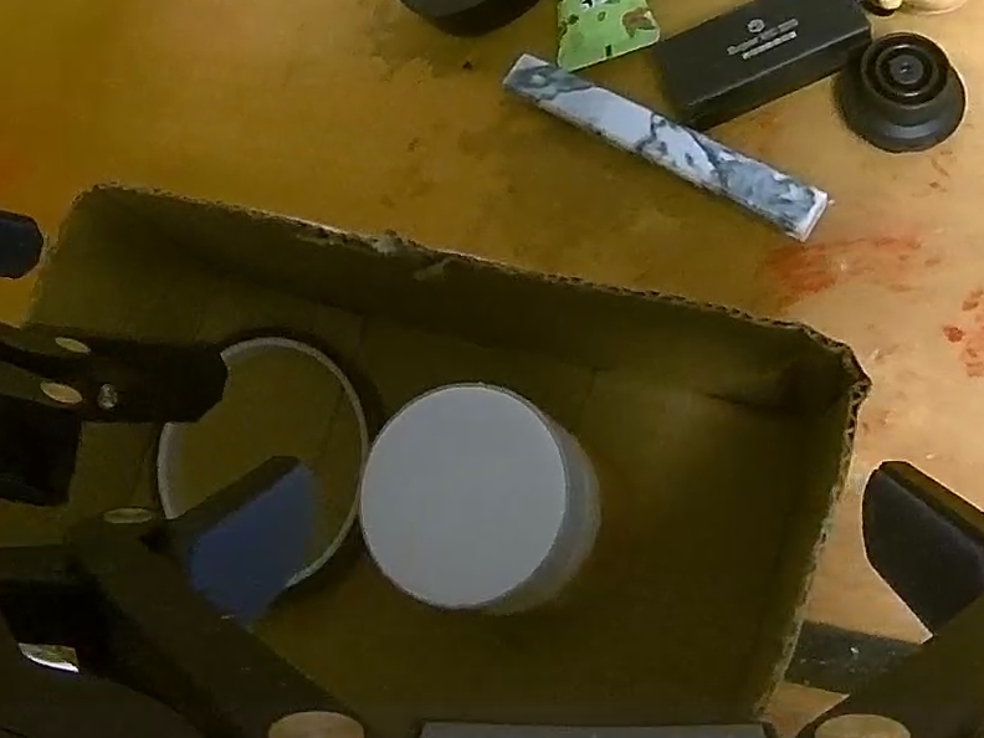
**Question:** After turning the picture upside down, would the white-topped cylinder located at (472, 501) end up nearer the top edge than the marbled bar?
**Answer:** yes

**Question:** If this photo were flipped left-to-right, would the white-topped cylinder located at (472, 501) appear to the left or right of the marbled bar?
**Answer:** right

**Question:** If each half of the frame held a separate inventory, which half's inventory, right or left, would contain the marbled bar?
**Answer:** right

